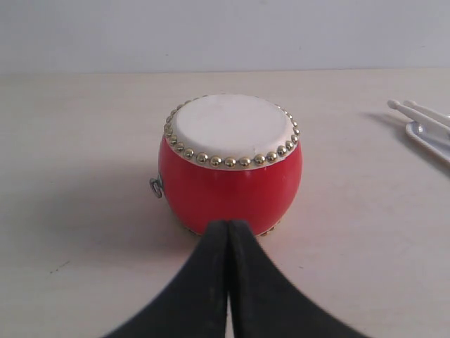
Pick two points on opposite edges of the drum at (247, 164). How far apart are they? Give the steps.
Physical size ≈ 13.2 cm
Endpoints: (158, 162), (301, 166)
Size in the image = √((301 - 158)² + (166 - 162)²) = 143 px
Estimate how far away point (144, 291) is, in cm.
29.3
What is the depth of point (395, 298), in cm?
29.4
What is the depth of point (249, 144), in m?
0.283
